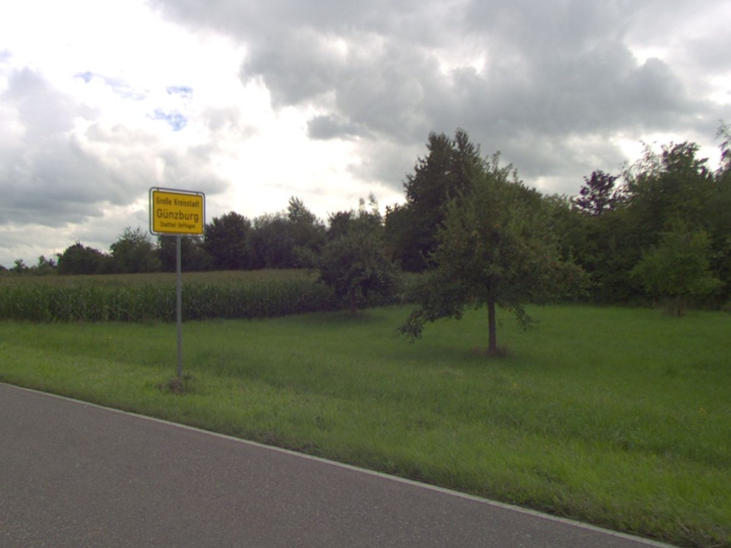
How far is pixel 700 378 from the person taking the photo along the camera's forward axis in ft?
42.4

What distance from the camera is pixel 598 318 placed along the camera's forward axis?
3200 cm

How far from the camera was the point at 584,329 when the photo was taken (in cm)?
2628

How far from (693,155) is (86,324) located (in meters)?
42.9

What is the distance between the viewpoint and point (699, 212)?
136 feet

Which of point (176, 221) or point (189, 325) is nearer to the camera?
point (176, 221)

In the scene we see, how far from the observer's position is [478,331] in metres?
25.7

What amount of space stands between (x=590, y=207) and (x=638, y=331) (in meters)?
38.8

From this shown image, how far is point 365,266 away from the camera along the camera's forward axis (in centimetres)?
3005

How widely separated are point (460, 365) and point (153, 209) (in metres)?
8.39

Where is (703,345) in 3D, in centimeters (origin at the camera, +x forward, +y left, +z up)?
(2054, -1053, -216)

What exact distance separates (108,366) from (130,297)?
54.3ft

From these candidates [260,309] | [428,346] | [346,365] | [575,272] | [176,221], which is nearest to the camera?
[176,221]

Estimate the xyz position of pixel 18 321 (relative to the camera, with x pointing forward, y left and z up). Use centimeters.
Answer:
(2427, 1475, -201)

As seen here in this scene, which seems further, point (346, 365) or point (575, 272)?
point (575, 272)

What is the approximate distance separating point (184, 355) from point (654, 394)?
347 inches

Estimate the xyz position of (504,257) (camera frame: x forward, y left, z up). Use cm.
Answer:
(1645, -360, 43)

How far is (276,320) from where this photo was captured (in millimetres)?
31595

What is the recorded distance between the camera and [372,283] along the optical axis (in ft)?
109

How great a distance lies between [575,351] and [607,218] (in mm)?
32728

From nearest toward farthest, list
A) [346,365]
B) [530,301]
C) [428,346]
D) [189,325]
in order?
[346,365] → [530,301] → [428,346] → [189,325]

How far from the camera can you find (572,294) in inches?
692

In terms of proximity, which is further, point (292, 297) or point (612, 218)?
point (612, 218)
